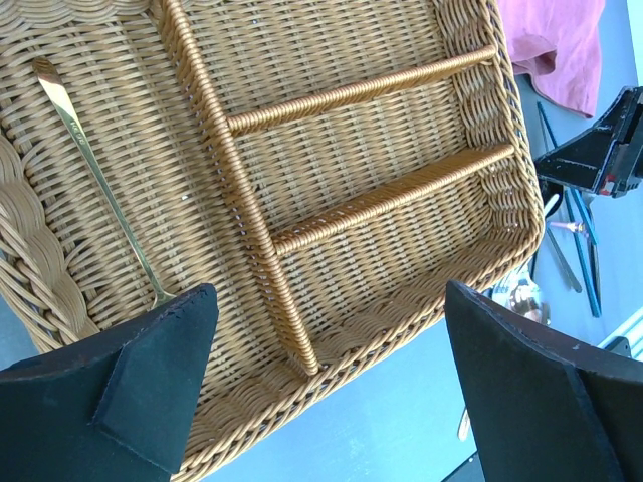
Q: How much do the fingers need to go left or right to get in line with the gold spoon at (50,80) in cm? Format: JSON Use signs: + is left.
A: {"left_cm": 17}
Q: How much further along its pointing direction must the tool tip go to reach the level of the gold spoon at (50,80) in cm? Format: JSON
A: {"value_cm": 14}
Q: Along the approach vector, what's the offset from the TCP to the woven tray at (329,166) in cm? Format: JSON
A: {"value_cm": 18}
